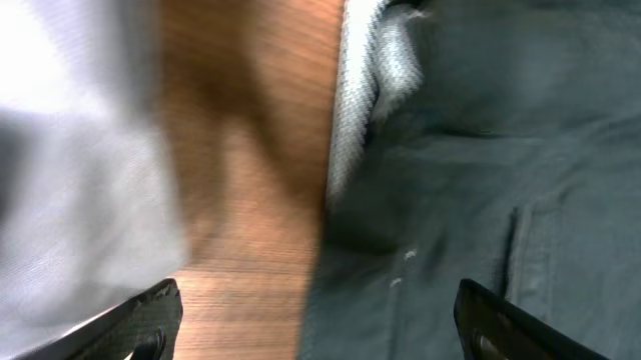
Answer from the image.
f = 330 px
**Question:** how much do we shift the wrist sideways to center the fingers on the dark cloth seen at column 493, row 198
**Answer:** 3.2 inches to the right

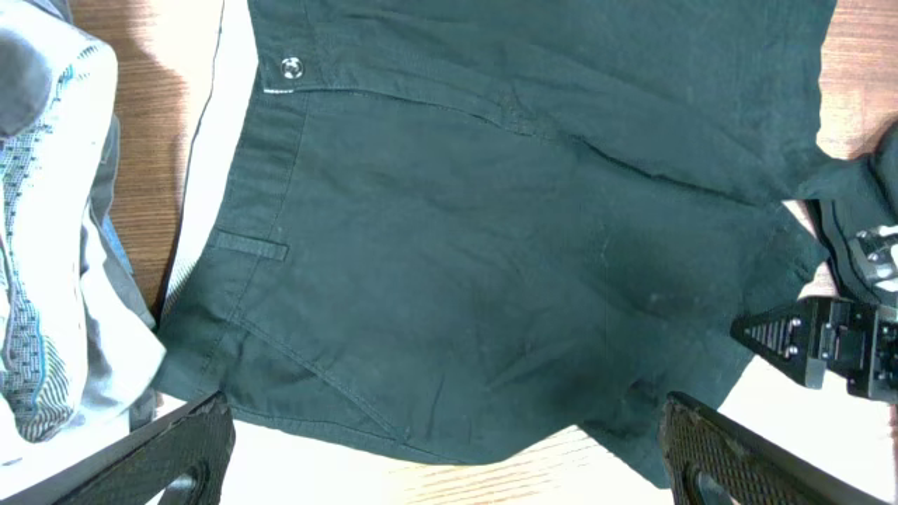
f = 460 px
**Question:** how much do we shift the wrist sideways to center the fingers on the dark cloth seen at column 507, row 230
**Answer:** 1.8 inches to the right

